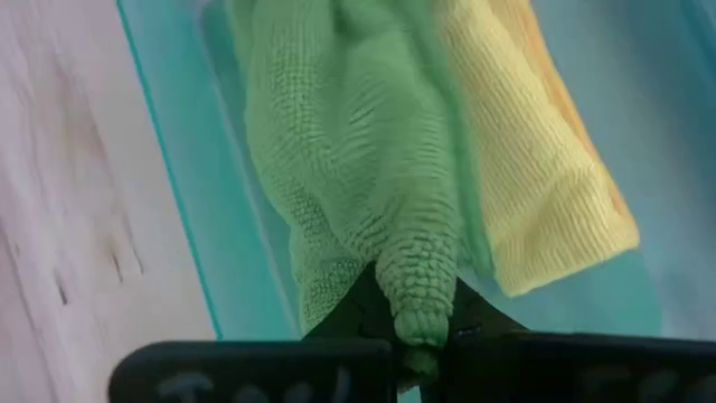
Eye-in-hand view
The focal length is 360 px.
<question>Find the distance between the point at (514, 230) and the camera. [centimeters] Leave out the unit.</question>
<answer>15.3</answer>
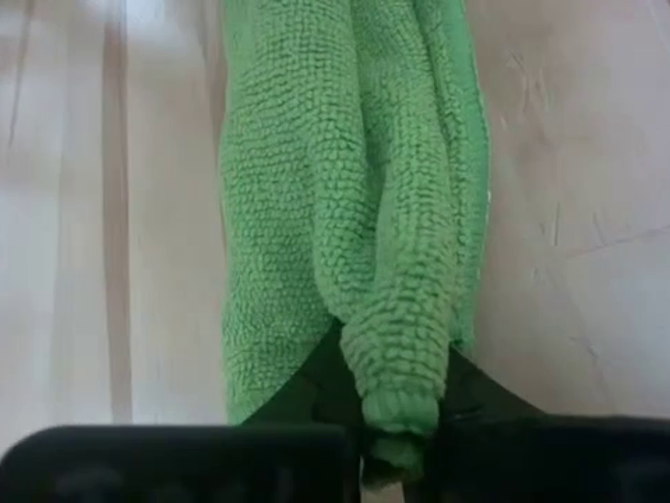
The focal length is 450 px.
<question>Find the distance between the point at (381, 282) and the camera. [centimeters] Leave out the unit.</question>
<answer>9.5</answer>
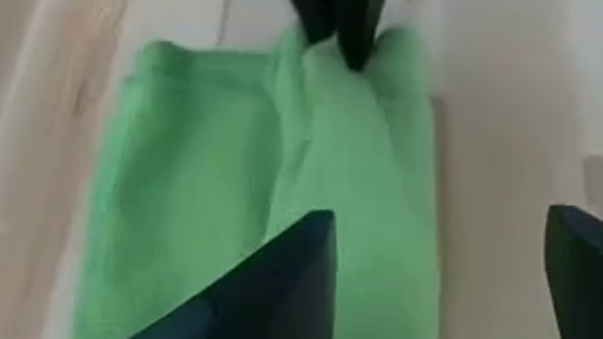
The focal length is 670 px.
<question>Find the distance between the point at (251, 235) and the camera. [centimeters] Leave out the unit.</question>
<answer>21.8</answer>
